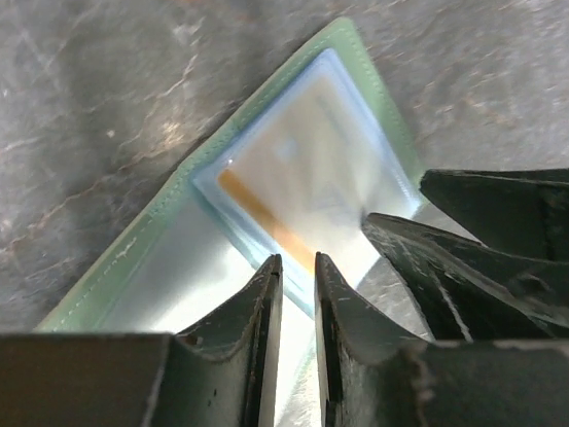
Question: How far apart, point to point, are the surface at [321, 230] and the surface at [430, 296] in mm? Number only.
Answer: 52

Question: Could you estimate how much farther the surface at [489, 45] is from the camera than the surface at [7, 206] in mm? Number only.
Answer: 81

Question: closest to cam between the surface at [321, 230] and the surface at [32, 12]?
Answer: surface at [32, 12]

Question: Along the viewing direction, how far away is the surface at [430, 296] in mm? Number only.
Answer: 157

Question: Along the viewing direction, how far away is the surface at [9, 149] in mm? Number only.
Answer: 115

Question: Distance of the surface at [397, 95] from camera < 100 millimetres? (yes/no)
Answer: No

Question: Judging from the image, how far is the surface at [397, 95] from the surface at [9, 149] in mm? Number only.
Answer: 147

